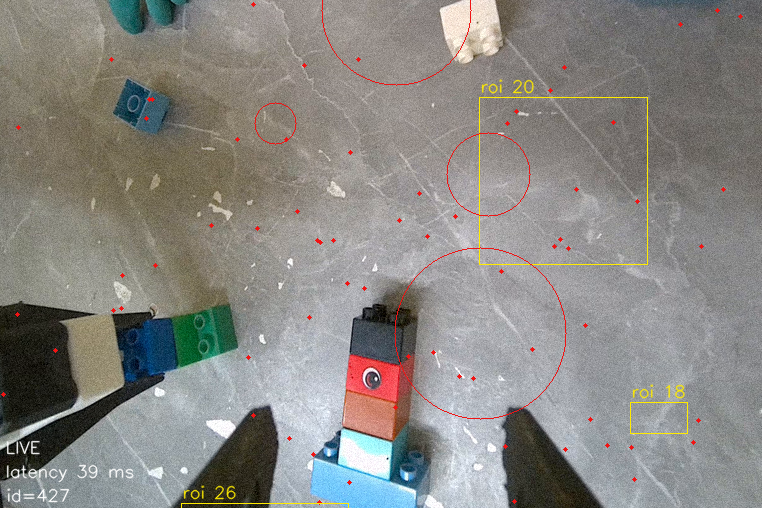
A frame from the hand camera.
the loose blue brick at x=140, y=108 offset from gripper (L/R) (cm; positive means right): -19.8
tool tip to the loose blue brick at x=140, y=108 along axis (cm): 27.0
